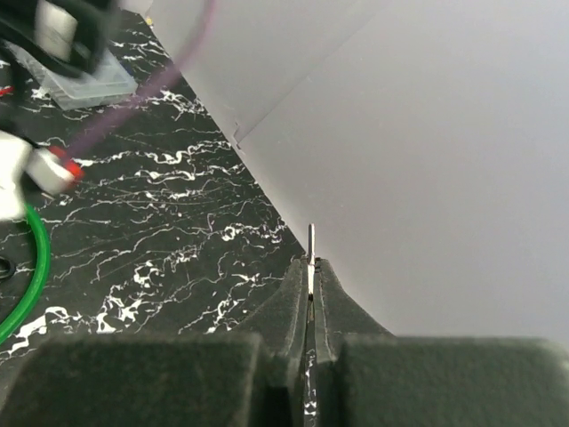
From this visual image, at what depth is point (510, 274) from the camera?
0.68m

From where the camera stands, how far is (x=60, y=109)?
1.963ft

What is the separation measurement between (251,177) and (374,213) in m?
0.28

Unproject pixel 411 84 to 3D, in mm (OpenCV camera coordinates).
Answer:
(233, -236, 693)

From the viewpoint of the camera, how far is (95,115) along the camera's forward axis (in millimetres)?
641

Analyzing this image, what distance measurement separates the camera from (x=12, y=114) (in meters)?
0.54

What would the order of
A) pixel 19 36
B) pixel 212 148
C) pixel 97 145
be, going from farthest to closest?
pixel 212 148
pixel 97 145
pixel 19 36

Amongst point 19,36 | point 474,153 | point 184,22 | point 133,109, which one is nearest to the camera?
point 19,36

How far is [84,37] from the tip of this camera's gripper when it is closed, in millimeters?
191

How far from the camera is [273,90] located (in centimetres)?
82.8

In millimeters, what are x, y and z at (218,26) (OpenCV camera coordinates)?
(-144, -411, 861)

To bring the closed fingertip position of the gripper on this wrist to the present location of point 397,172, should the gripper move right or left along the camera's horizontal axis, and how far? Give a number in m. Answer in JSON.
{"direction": "right", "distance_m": 0.217}

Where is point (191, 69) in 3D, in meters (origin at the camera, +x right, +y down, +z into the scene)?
(-0.213, -0.331, 0.910)

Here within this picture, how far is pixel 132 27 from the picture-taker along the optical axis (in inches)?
34.34

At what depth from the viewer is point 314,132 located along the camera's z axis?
31.67 inches

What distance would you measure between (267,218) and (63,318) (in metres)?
0.44

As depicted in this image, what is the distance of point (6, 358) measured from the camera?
15.02 inches

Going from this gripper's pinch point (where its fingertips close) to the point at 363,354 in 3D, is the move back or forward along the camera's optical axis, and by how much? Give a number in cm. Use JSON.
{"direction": "back", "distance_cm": 11.7}

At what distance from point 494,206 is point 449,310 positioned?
22.8cm

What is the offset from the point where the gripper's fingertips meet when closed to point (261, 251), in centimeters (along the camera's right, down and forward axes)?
(-4.6, 5.3, 59.1)

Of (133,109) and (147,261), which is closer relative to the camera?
(147,261)

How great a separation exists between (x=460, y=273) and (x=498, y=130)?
27.6 centimetres

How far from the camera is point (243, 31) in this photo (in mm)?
834

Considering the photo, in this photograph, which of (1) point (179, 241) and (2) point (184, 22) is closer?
(1) point (179, 241)

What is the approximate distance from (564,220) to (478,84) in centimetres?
27.7

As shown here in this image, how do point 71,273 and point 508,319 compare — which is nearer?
point 71,273

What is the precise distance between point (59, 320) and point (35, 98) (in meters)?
0.34
